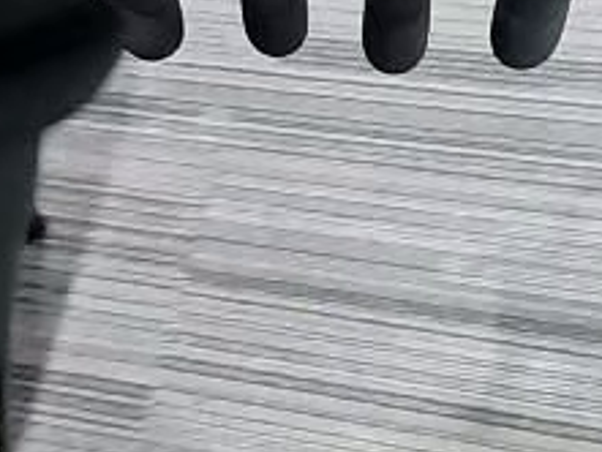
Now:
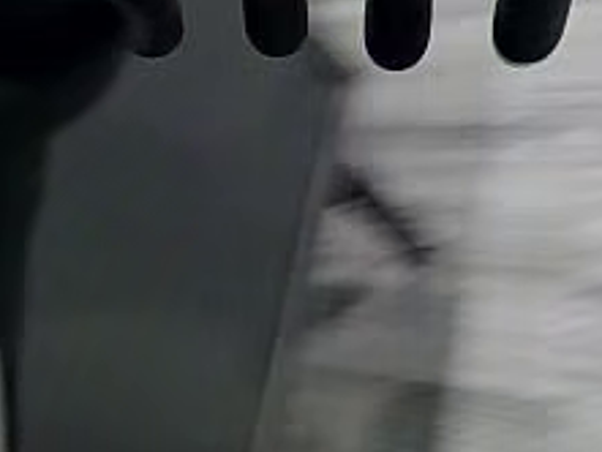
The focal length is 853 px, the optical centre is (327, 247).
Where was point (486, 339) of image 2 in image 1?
[87, 320]
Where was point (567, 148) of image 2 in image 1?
[182, 126]
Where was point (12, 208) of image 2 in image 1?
on the gripper
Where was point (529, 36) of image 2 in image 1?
on the gripper
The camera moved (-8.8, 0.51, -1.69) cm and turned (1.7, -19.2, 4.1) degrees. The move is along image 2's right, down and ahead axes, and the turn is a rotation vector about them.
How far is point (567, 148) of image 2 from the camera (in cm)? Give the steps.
Same point in image 1: (182, 126)
Lens distortion: small
Corrected for the turn = (182, 126) rotated by (-1.7, 19.2, -4.1) degrees = (463, 152)
Parallax in x = 463 - 567 = -104 px
Pixels from centre = 463 - 327 = 136 px
Depth = (focal length * move right - pixels from centre * move ahead) / parallax = (853 * (-8.8) - 136 * (-1.69)) / (-104) = (-7506.4 - (-229.84)) / (-104) = -7276.56 / (-104) = 70.0 cm
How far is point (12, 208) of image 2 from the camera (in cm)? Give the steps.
Same point in image 1: it moves with the camera, so can't triangulate
Depth ≈ 7.3 cm
